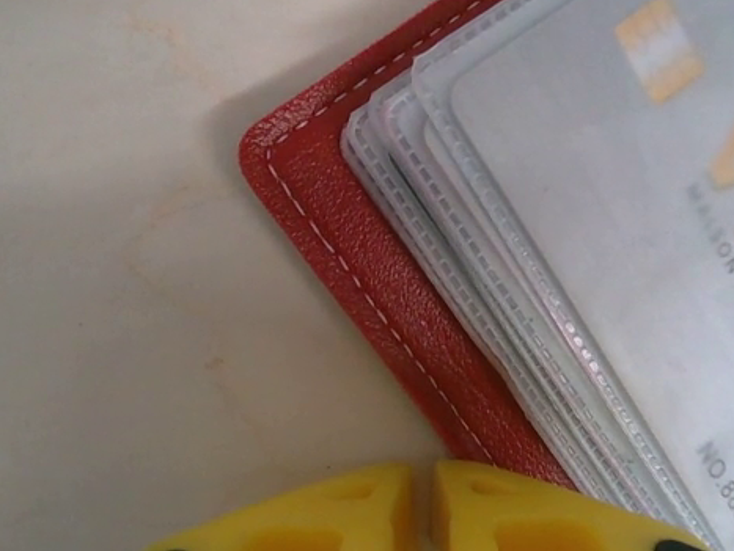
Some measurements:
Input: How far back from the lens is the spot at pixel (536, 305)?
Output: 3.0 in
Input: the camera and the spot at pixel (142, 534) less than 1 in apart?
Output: No
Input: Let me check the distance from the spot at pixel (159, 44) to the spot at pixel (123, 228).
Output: 0.9 in
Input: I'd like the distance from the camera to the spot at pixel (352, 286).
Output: 3.1 in
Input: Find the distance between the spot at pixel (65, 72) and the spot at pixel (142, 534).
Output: 2.3 in
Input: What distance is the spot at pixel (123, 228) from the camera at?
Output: 3.0 in
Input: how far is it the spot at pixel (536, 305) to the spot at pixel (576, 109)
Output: 1.0 in
